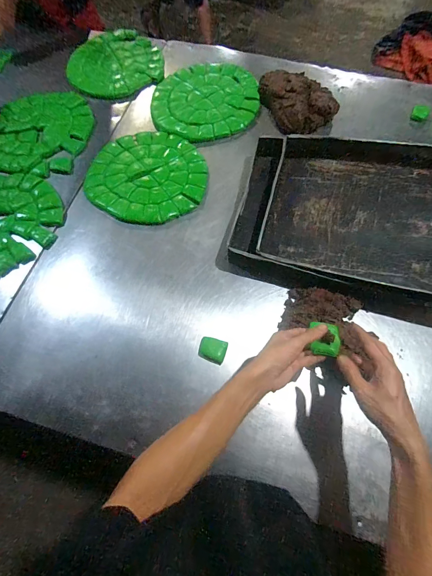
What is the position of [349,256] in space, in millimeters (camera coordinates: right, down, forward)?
(304, -72, 673)

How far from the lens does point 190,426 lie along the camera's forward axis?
39.9 centimetres

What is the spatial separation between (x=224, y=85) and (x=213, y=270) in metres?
0.659

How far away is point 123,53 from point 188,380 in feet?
3.631

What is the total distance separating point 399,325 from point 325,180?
0.398 metres

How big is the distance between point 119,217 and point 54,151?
0.314 m

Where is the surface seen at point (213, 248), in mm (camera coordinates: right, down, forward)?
(-6, -94, 710)

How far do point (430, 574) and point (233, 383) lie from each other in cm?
28.6

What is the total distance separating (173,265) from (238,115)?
0.529m

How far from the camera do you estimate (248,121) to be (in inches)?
34.36

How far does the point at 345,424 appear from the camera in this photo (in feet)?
1.789

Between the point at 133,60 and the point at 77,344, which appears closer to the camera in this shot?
the point at 77,344

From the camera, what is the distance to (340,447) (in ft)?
1.753

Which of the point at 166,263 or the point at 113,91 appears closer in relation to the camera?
the point at 166,263

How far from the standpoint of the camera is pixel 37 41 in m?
1.113

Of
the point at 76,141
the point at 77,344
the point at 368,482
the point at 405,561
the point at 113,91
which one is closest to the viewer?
the point at 405,561

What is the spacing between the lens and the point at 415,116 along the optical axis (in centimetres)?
87.9

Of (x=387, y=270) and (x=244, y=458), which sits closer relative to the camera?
(x=244, y=458)

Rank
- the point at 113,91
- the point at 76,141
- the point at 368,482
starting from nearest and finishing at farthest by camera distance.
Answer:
the point at 368,482
the point at 76,141
the point at 113,91

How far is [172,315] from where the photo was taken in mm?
641

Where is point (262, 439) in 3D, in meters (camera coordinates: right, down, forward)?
(0.084, 0.277, 0.542)

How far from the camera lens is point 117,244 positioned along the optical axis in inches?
28.48

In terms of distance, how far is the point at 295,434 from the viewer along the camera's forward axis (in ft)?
1.779
